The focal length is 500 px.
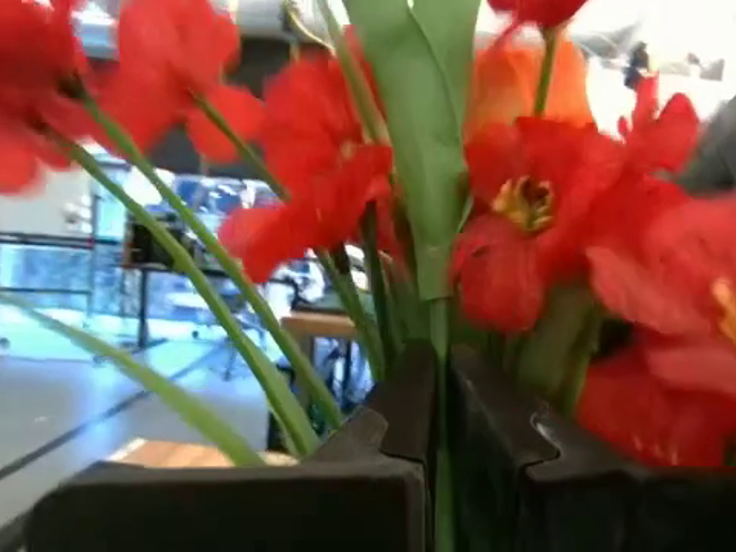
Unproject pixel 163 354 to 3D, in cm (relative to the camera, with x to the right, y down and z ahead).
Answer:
(-150.0, 58.1, 372.3)

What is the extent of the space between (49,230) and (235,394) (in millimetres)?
2453

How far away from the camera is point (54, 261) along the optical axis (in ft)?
13.948

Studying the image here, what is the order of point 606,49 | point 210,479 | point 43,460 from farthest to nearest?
point 606,49, point 43,460, point 210,479

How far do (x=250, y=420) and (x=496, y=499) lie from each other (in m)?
2.823

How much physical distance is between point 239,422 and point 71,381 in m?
1.228

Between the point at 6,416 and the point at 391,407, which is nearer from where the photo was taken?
the point at 391,407

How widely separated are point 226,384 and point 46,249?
7.307 ft

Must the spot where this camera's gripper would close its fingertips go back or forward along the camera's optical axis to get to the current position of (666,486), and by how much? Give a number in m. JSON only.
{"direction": "back", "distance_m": 0.075}

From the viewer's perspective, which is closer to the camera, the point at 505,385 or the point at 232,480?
the point at 232,480

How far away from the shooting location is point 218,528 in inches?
1.45

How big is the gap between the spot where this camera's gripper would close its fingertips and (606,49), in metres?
4.698

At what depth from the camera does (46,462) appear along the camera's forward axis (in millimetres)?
2126

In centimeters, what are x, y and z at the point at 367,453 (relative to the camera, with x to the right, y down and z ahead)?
(0.0, 2.2, 6.1)

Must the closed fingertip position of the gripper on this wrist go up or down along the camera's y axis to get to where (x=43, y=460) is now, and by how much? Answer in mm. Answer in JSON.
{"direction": "down", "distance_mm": 753}

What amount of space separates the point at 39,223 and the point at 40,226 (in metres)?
0.028

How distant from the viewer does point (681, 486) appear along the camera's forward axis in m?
0.034

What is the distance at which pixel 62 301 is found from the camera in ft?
13.931

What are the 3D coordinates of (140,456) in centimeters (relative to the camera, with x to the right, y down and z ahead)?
(-26.7, 21.2, 59.3)

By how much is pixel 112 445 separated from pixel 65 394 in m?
0.806

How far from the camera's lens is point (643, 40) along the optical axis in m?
3.771

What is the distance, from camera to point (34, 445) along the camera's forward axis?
2.258 metres

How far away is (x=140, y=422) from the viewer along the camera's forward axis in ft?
8.546

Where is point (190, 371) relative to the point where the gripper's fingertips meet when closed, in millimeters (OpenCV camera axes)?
(-1207, 628, 3301)

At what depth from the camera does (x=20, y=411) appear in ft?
8.536

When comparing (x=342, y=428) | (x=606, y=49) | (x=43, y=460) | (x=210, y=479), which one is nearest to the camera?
(x=210, y=479)

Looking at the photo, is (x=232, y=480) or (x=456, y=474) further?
(x=456, y=474)
